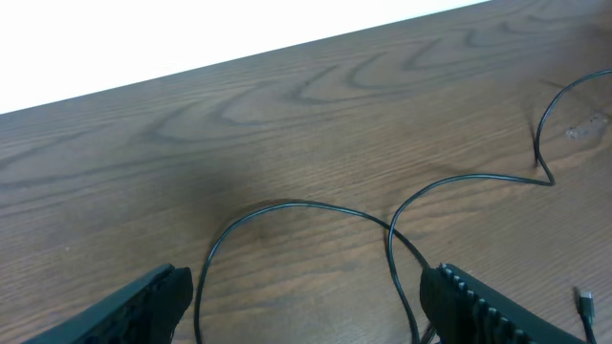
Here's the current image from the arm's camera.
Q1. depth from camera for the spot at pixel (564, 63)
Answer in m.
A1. The spot at pixel (564, 63) is at a depth of 0.528 metres.

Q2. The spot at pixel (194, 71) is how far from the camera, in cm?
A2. Measured from the camera, the spot at pixel (194, 71) is 46.7 centimetres away.

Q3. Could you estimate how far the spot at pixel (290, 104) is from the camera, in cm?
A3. From the viewpoint of this photo, the spot at pixel (290, 104) is 44.5 centimetres away.

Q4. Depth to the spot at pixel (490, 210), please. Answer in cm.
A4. The range from the camera to the spot at pixel (490, 210) is 38.0 centimetres.

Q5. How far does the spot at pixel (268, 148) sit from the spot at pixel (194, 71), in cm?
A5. The distance of the spot at pixel (194, 71) from the spot at pixel (268, 148) is about 18.1 centimetres.

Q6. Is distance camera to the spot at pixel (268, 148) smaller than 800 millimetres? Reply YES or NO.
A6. YES

